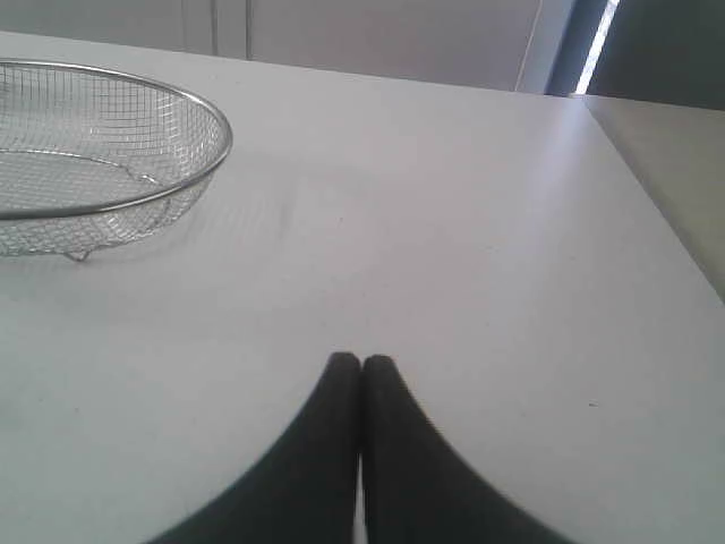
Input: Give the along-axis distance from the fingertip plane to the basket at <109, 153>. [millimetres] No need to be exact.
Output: 385
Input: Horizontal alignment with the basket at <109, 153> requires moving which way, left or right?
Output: left
